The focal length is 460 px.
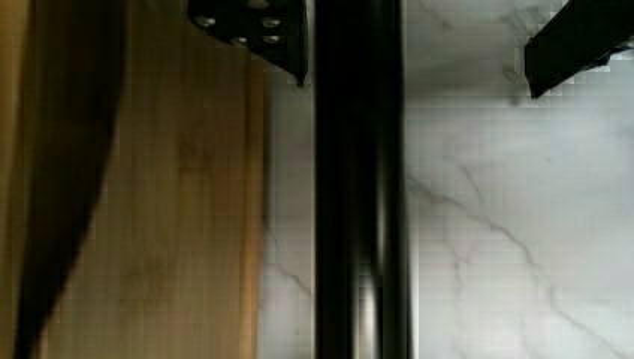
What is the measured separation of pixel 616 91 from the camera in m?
0.181

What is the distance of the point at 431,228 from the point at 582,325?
0.065 meters

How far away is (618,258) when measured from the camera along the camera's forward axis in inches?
6.81

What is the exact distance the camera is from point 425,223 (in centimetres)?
18.8

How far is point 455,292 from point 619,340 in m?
0.060

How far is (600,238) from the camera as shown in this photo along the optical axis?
17.5cm

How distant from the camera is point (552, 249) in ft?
0.583

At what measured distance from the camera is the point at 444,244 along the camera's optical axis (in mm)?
185

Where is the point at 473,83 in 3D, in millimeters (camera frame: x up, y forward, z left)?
(38, 192, -62)

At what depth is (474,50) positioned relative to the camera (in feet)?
0.636

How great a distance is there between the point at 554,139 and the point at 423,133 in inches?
1.98

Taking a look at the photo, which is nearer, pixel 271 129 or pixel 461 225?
pixel 461 225

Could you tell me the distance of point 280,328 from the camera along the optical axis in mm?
192

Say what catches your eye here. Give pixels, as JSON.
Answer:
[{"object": "handle", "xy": [358, 187]}]

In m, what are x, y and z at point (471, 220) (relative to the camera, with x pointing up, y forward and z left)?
(-0.018, 0.185, -0.059)

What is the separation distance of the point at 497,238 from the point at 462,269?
0.72 inches

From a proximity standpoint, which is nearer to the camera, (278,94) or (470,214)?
(470,214)
